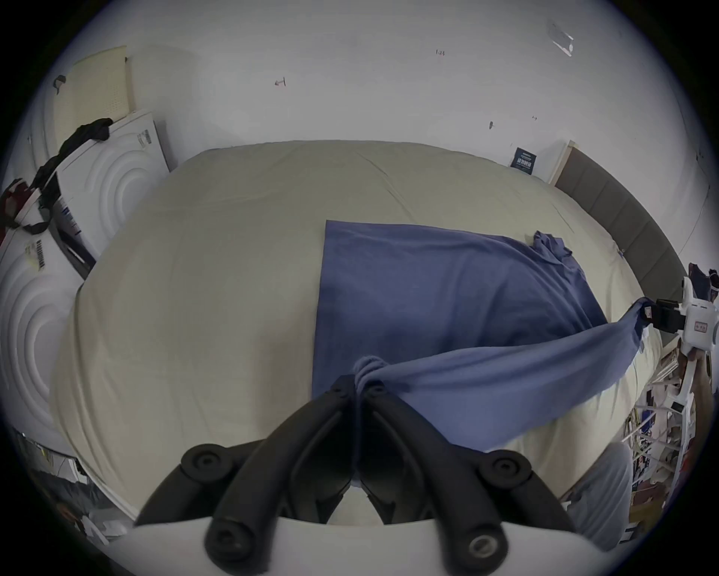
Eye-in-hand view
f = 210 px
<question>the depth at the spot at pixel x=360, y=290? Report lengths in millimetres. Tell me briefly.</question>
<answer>Around 273 mm.</answer>
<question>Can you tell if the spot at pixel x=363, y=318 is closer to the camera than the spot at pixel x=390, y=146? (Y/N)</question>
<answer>Y</answer>
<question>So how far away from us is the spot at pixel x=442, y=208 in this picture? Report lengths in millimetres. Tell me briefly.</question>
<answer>412 mm from the camera.</answer>
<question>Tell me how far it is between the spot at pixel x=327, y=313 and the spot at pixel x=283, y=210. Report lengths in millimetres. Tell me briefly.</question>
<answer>Just about 236 mm.</answer>
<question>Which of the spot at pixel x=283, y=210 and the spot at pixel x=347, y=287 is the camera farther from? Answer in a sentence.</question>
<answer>I think the spot at pixel x=283, y=210.</answer>
